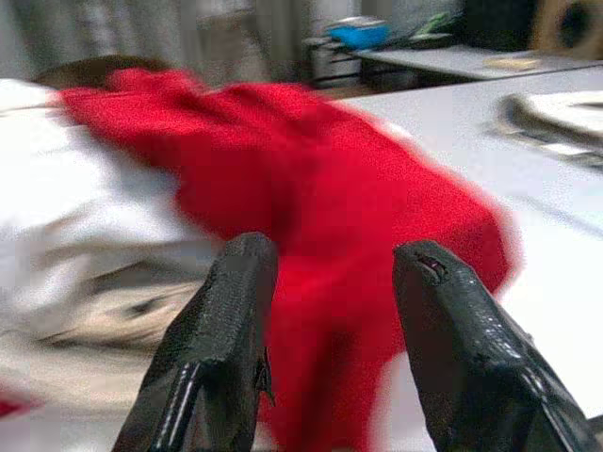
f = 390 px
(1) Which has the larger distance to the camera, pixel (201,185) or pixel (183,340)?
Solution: pixel (201,185)
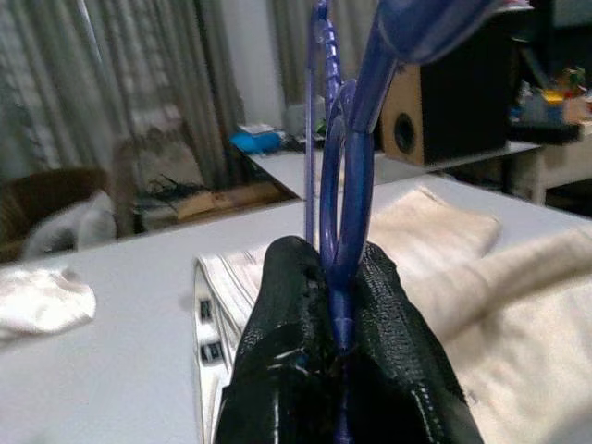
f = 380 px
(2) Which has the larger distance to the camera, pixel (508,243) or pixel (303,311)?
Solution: pixel (508,243)
